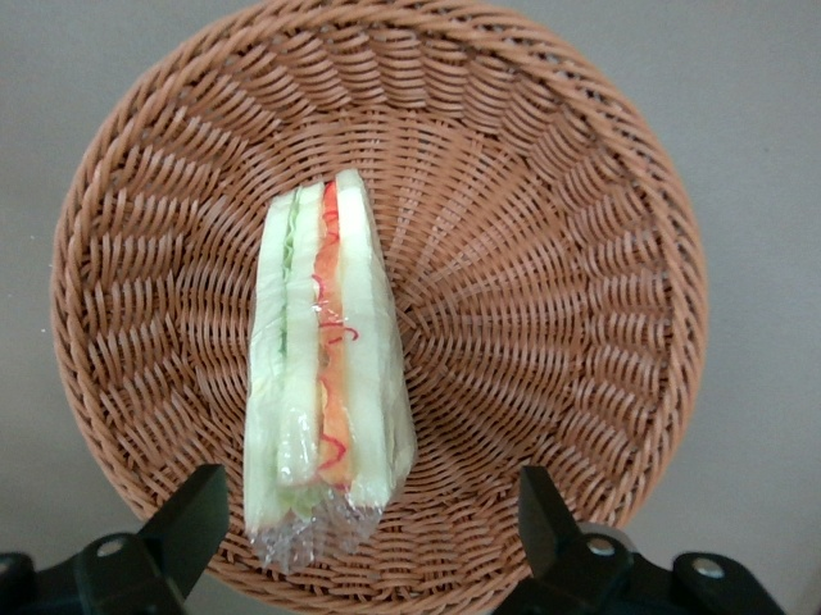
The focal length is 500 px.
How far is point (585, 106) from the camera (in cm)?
19.6
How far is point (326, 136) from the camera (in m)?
0.244
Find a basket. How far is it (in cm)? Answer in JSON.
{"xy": [577, 256], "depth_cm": 25.1}
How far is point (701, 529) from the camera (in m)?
0.297
